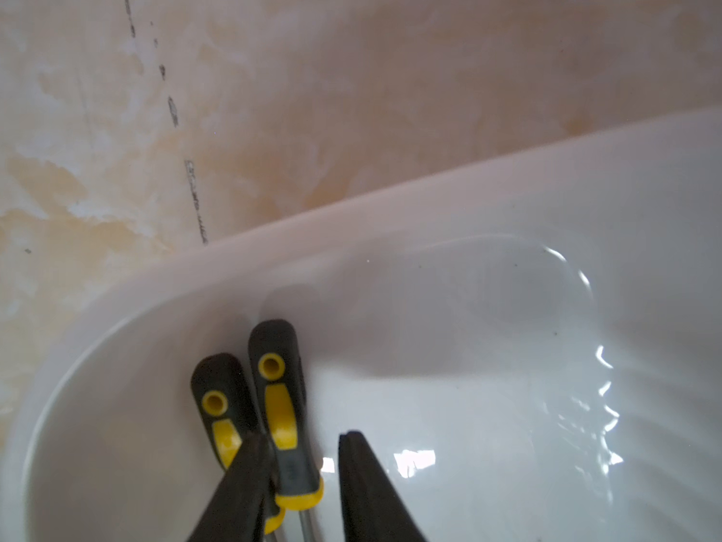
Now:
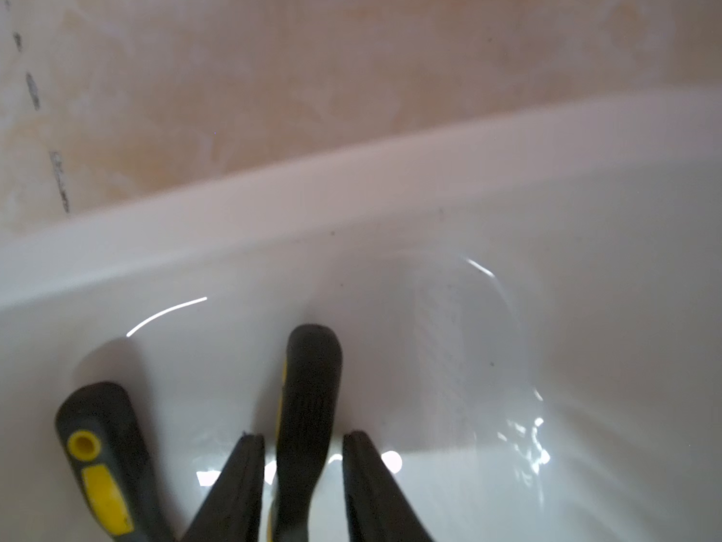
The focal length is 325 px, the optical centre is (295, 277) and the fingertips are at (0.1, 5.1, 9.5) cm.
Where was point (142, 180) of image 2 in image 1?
[259, 181]
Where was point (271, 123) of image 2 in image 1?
[369, 130]
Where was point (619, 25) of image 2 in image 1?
[682, 33]
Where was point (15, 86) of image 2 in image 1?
[158, 108]
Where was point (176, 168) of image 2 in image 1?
[287, 170]
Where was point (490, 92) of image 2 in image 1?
[561, 96]
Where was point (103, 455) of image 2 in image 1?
[229, 410]
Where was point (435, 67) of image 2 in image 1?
[512, 77]
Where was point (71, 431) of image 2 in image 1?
[204, 392]
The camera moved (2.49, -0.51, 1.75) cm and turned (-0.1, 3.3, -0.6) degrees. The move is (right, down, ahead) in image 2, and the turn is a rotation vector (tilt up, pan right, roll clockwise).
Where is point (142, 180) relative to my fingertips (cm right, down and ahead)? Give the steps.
Same point in image 1: (259, 181)
Lens distortion: small
Without the rotation = (259, 181) rotated by (0.1, -3.3, 0.6) degrees = (241, 179)
Parallax in x = 241 - 142 = 99 px
Pixels from centre = 241 - 295 = -54 px
Depth = (focal length · move right - pixels from centre · move ahead) / parallax = (325 · 2.49 - (-54) · 1.75) / 99 = (809.25 - (-94.5)) / 99 = 903.75 / 99 = 9.1 cm
Right of the camera ≈ -4.3 cm
Down from the camera ≈ -2.5 cm
From the fingertips = (right, down, depth) - fingertips = (-4.3, -2.5, 9.1) - (0.1, 5.1, 9.5) = (-4.4, -7.6, -0.4) cm
Between the fingers? no
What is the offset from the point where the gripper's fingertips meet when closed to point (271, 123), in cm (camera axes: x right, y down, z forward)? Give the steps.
Same point in image 1: (369, 130)
Lens distortion: small
Without the rotation = (369, 130) rotated by (0.1, -3.3, 0.6) degrees = (351, 132)
Parallax in x = 351 - 271 = 80 px
Pixels from centre = 351 - 295 = 56 px
Depth = (focal length · move right - pixels from centre · move ahead) / parallax = (325 · 2.49 - 56 · 1.75) / 80 = (809.25 - 98) / 80 = 711.25 / 80 = 8.9 cm
Right of the camera ≈ -0.7 cm
Down from the camera ≈ -3.9 cm
From the fingertips = (right, down, depth) - fingertips = (-0.7, -3.9, 8.9) - (0.1, 5.1, 9.5) = (-0.8, -9.0, -0.6) cm
Between the fingers? no
